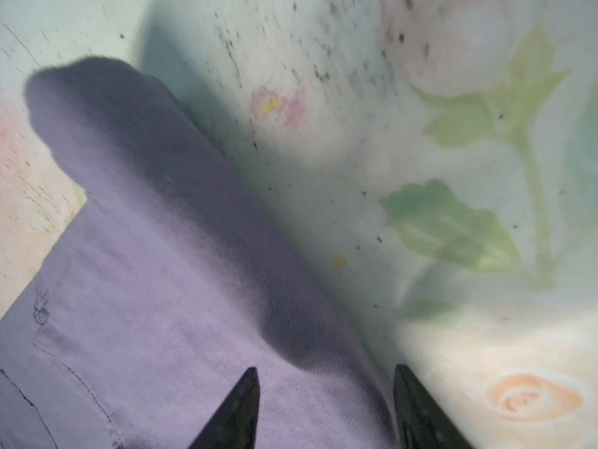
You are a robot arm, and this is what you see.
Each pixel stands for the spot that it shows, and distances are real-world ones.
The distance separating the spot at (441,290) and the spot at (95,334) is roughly 24.4 cm.
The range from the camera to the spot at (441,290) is 9.9 cm.
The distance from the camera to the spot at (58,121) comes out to 9.4 cm.
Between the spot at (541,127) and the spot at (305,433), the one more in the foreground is the spot at (541,127).
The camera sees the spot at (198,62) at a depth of 12.4 cm.
